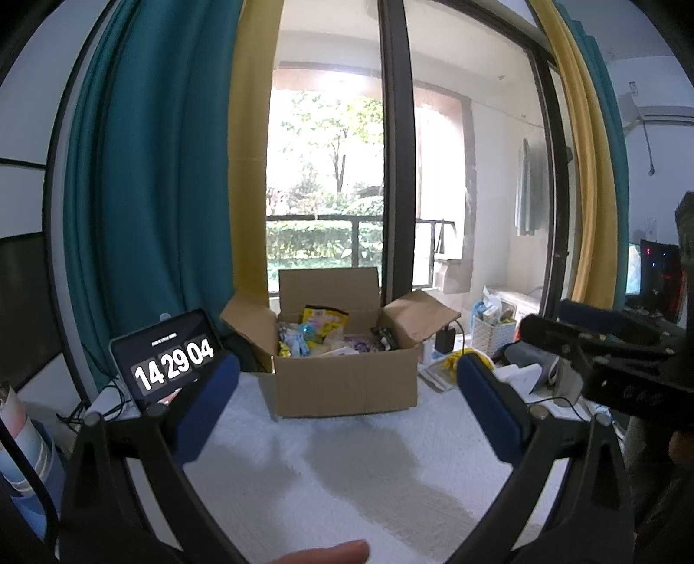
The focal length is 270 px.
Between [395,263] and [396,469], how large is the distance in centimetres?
45.9

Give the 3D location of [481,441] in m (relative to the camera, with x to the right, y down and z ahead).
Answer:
(0.229, 0.271, 0.354)

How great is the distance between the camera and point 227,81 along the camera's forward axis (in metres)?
0.324

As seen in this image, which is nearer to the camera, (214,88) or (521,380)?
(214,88)

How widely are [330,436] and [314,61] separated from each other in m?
0.900

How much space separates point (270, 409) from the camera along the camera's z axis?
0.442m

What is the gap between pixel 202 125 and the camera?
1.107 ft

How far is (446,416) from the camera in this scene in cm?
43.0

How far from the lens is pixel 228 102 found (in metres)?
0.345

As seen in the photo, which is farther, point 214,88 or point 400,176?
point 400,176

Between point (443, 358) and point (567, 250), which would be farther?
point (567, 250)

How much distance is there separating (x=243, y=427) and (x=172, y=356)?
0.180m

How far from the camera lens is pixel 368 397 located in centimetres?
39.9

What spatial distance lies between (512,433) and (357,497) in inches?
12.50

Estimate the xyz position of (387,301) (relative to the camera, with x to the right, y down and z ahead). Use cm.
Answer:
(10.6, 5.1, 69.3)

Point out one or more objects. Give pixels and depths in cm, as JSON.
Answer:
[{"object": "white-covered table", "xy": [347, 468], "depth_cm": 32.3}, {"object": "open cardboard box", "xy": [347, 383], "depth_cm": 39.3}, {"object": "tablet", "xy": [171, 362], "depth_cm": 39.3}]

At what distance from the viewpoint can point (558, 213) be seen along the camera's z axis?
87.0 cm

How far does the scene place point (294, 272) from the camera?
0.607m
